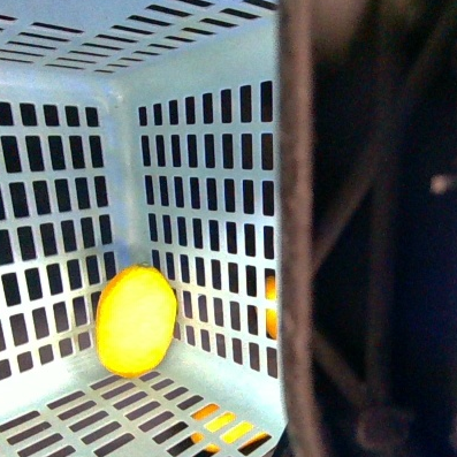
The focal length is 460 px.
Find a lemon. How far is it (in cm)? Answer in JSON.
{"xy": [138, 304], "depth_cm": 31.3}
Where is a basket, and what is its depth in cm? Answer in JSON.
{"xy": [103, 128], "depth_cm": 30.7}
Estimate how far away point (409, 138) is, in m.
0.07
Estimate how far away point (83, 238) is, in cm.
31.1
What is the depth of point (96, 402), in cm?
30.8
